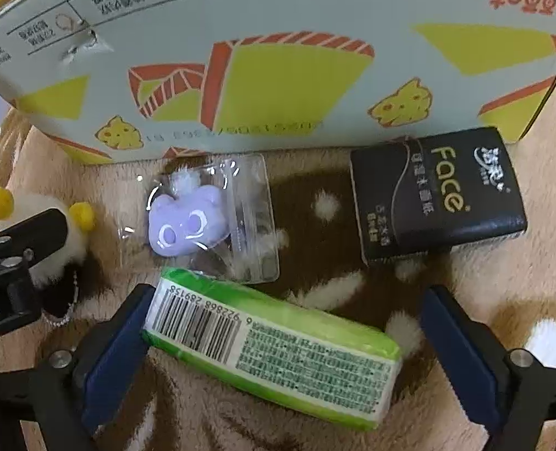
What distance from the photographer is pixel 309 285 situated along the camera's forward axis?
142 millimetres

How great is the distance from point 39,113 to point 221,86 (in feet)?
0.31

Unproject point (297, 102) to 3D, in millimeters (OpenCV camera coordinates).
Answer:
(7, -45, 118)

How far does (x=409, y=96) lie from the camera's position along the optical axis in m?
0.11

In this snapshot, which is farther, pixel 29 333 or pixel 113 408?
pixel 29 333

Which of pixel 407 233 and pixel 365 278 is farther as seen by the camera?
pixel 365 278

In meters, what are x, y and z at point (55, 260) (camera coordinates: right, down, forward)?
(-0.106, 0.019, 0.137)

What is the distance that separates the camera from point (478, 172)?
0.357 ft

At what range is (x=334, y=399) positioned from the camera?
81mm

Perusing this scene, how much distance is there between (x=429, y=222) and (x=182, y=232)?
0.10 m

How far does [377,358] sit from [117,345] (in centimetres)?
7.0

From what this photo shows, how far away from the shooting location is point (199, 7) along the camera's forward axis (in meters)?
0.08

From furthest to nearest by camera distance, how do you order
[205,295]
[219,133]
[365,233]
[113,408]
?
[219,133] → [365,233] → [205,295] → [113,408]

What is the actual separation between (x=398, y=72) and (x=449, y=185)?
0.04 m

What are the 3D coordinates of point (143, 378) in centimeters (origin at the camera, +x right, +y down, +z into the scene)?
(-6.7, 7.7, 14.7)

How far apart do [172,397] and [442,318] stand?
4.87 inches

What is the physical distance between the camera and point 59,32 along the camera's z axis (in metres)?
0.08

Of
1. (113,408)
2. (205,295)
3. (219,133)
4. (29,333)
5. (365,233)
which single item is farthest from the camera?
(29,333)

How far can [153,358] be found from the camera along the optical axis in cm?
14.8

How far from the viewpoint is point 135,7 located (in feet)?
0.25

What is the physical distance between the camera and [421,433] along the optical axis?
11.3cm

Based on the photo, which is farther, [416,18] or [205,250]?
[205,250]
